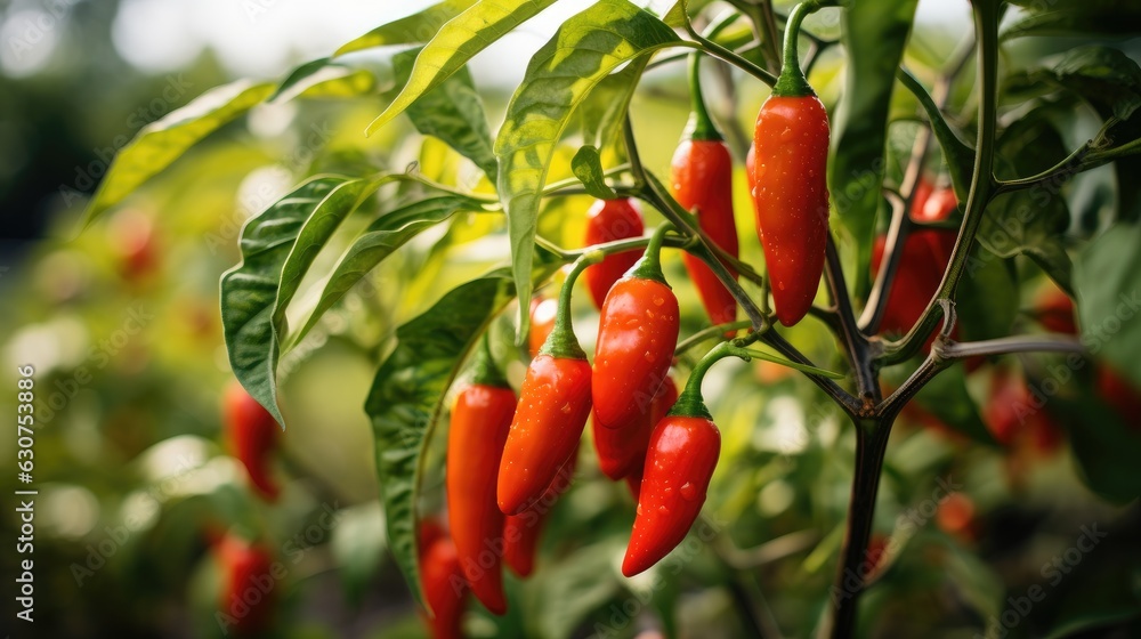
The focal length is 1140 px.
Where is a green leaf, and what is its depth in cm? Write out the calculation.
Location: (422, 399)
Opposite edges: (404, 577), (461, 285)
Size in pixels = √((461 - 404)² + (577 - 285)²) = 298 px
Physical size ≈ 8.7 cm
Distance from the camera = focal length × physical size / size in pixels = 1140 × 8.7 / 298 = 33.3 cm
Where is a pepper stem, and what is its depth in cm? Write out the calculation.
Location: (563, 316)
Opposite edges: (557, 356), (585, 252)
Size in pixels = √((585 - 557)² + (356 - 252)²) = 108 px
Physical size ≈ 2.8 cm
Distance from the camera = focal length × physical size / size in pixels = 1140 × 2.8 / 108 = 29.6 cm
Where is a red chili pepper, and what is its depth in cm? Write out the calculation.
Location: (791, 185)
Opposite edges: (791, 324), (798, 5)
Size in pixels = √((798 - 791)² + (324 - 5)²) = 319 px
Physical size ≈ 7.7 cm
Distance from the camera = focal length × physical size / size in pixels = 1140 × 7.7 / 319 = 27.5 cm
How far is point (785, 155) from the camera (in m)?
0.27
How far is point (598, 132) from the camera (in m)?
0.32
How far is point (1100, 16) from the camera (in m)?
0.35
